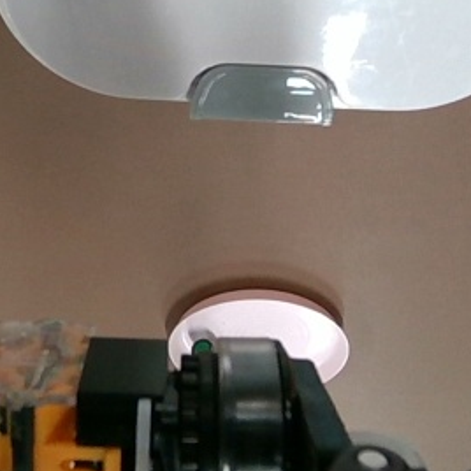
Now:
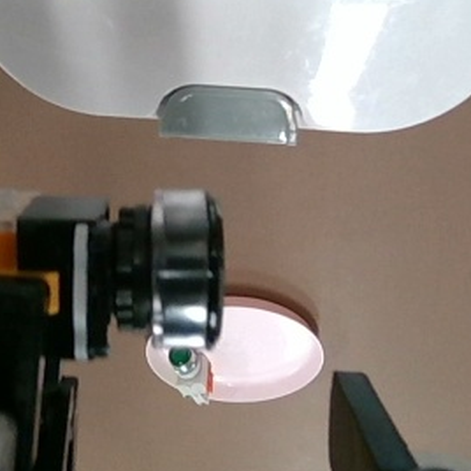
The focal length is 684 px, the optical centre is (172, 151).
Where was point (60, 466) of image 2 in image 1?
moved
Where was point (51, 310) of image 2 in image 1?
moved
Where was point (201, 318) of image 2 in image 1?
moved
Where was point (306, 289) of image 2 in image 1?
[331, 281]
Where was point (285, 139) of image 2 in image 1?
[319, 120]
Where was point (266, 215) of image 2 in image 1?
[290, 205]
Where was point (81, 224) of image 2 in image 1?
moved
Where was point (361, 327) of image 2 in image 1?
[386, 319]
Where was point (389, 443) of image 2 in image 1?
on the gripper
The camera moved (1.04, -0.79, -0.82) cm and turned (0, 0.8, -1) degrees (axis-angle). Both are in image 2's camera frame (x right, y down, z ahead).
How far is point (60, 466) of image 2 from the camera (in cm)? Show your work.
In image 1: it moved, so can't triangulate
Depth by eye: about 16.0 cm
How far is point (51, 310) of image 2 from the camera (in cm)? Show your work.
In image 1: it moved, so can't triangulate
Depth by eye: about 14.9 cm
